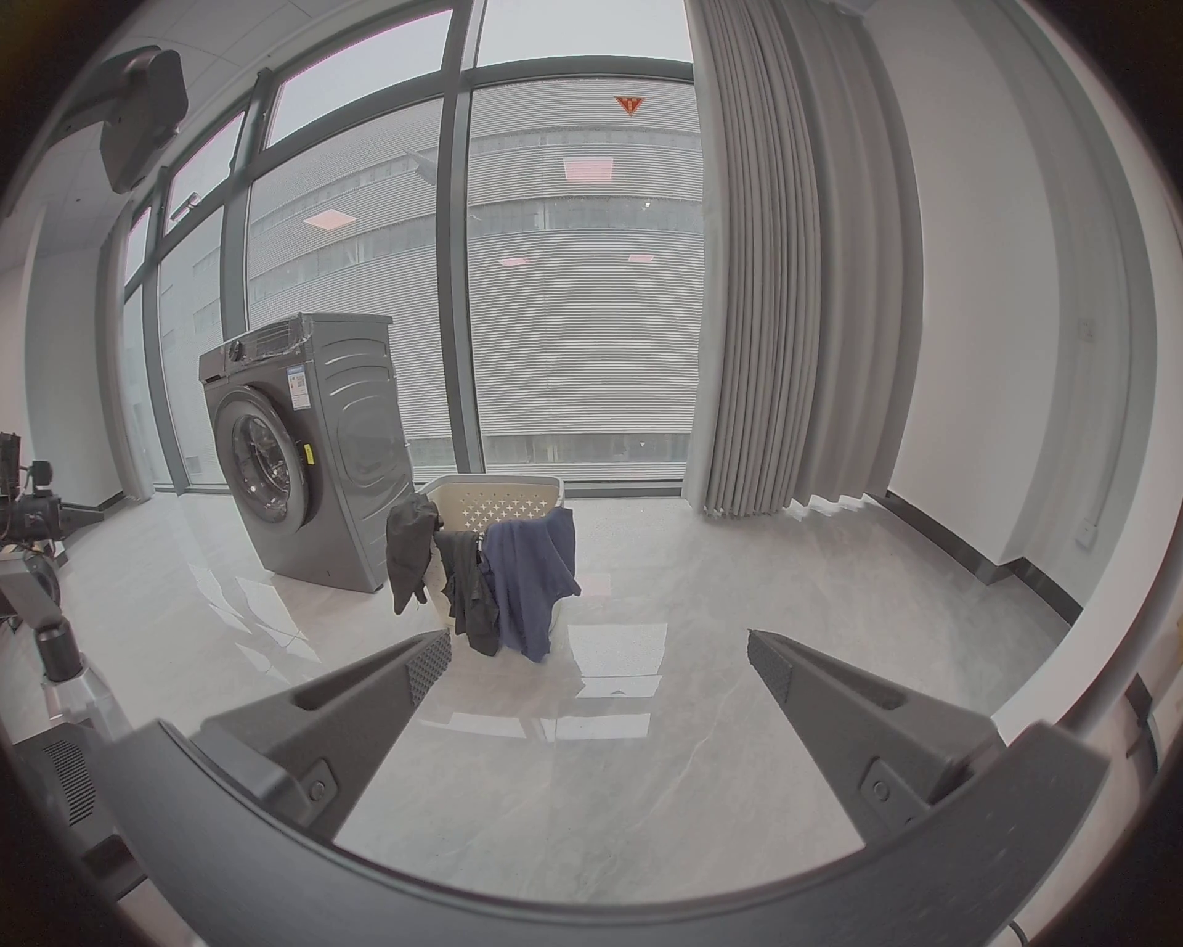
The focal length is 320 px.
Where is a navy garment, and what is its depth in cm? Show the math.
Pixel: (527, 553)
Edge pixels: (494, 596), (574, 579)
Size in the image = √((574 - 494)² + (596 - 579)²) = 82 px
True size ≈ 17.0 cm
Depth = focal length · true size / size in the image = 320 · 17.0 / 82 = 66.3 cm
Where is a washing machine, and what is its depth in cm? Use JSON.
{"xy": [301, 396], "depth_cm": 61.3}
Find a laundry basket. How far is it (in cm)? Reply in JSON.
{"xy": [470, 501], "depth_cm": 89.1}
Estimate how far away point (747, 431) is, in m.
1.15
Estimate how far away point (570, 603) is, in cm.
87.6
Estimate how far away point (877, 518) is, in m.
1.22
